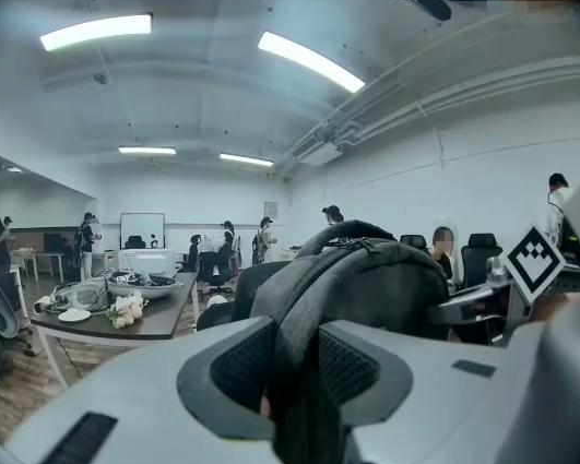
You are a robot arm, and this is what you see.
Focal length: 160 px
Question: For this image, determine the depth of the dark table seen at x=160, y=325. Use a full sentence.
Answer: From the look of it, the dark table seen at x=160, y=325 is 54 cm from the camera.

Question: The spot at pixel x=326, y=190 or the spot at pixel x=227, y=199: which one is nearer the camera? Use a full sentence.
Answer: Of the spot at pixel x=227, y=199 and the spot at pixel x=326, y=190, the one nearer the lens is the spot at pixel x=326, y=190.

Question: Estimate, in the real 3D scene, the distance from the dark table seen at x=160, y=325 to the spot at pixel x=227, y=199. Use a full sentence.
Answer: distance from the dark table seen at x=160, y=325 to the spot at pixel x=227, y=199 is roughly 472 cm

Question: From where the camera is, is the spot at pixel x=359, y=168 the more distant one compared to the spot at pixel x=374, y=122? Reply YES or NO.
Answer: YES

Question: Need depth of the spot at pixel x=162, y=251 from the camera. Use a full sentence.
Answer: From the viewpoint of this photo, the spot at pixel x=162, y=251 is 125 cm away.

